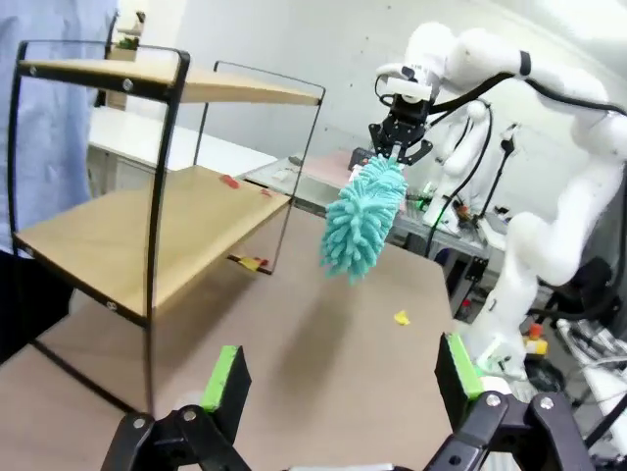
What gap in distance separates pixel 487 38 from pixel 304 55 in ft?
10.202

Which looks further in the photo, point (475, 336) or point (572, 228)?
point (475, 336)

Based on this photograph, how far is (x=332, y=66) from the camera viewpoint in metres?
3.208

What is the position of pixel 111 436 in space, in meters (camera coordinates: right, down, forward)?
(-0.214, 0.205, 0.290)

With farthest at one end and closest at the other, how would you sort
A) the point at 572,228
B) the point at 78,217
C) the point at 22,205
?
1. the point at 572,228
2. the point at 22,205
3. the point at 78,217

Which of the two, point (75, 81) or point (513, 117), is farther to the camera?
point (513, 117)

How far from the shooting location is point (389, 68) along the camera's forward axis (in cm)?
59.3

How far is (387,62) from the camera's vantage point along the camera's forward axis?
307.9 centimetres

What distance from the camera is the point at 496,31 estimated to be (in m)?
2.657

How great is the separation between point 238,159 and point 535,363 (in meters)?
1.286

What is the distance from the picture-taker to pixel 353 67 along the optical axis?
3.167 meters

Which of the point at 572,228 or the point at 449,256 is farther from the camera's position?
the point at 449,256

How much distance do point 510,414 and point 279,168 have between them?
7.372 ft

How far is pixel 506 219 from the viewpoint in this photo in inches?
95.66

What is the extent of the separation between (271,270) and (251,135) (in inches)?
111.19

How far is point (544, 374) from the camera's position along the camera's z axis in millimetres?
836

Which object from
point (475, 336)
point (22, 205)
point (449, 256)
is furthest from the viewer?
point (449, 256)

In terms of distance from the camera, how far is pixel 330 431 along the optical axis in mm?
396

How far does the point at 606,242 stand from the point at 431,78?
388.6 cm

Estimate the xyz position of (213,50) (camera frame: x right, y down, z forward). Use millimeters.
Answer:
(-667, -1251, 2046)

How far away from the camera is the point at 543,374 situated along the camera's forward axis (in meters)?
0.834

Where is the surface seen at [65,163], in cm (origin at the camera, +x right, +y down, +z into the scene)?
(-45.8, -14.2, 52.9)

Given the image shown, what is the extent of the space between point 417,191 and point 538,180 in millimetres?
1723
